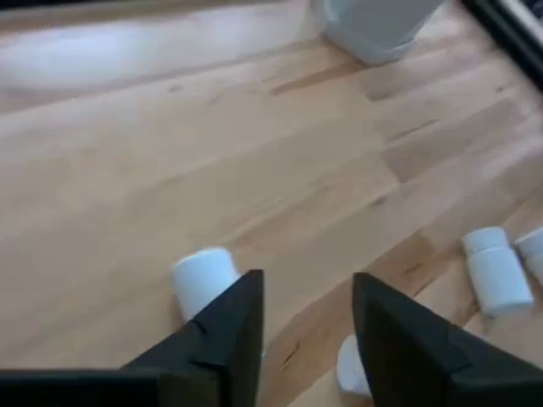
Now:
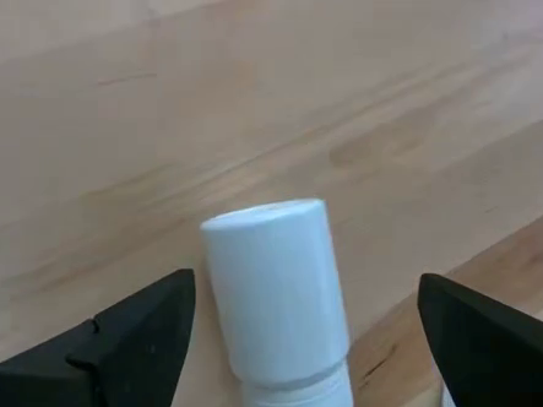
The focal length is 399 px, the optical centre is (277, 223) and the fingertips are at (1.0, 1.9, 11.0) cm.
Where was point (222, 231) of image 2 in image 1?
[181, 264]
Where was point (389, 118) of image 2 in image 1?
[266, 219]
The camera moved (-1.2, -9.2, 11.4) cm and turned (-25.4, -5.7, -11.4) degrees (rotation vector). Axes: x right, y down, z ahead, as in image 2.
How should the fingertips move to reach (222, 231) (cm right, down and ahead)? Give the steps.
In image 1: (181, 264)
Lens distortion: small
With the camera's turn undone = (181, 264) rotated by (25.4, 5.7, 11.4) degrees = (230, 66)
Shift in y = 66 - 231 = -165 px
Pixels from centre = 66 - 223 = -157 px
Depth = (focal length * move down - pixels from centre * move ahead) / shift = (399 * (-9.2) - (-157) * 11.4) / (-165) = (-3670.8 - (-1789.8)) / (-165) = -1881 / (-165) = 11.4 cm
Right of the camera = (x - centre x) * depth / focal length = (222 - 277) * 11.4 / 399 = -1.6 cm
Down from the camera = (y - centre y) * depth / focal length = (231 - 223) * 11.4 / 399 = 0.2 cm
From the fingertips = (right, down, depth) - fingertips = (-1.6, 0.2, 11.4) - (1.0, 1.9, 11.0) = (-2.6, -1.7, 0.4) cm
Between the fingers? maybe
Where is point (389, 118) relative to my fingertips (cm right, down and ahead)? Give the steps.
In image 1: (266, 219)
Lens distortion: small
With the camera's turn undone = (266, 219) rotated by (25.4, 5.7, 11.4) degrees = (328, 31)
Shift in y = 31 - 118 = -87 px
Pixels from centre = 31 - 223 = -192 px
Depth = (focal length * move down - pixels from centre * move ahead) / shift = (399 * (-9.2) - (-192) * 11.4) / (-87) = (-3670.8 - (-2188.8)) / (-87) = -1482 / (-87) = 17.0 cm
Right of the camera = (x - centre x) * depth / focal length = (389 - 277) * 17.0 / 399 = 4.8 cm
Down from the camera = (y - centre y) * depth / focal length = (118 - 223) * 17.0 / 399 = -4.5 cm
From the fingertips = (right, down, depth) - fingertips = (4.8, -4.5, 17.0) - (1.0, 1.9, 11.0) = (3.8, -6.4, 6.0) cm
Between the fingers? no
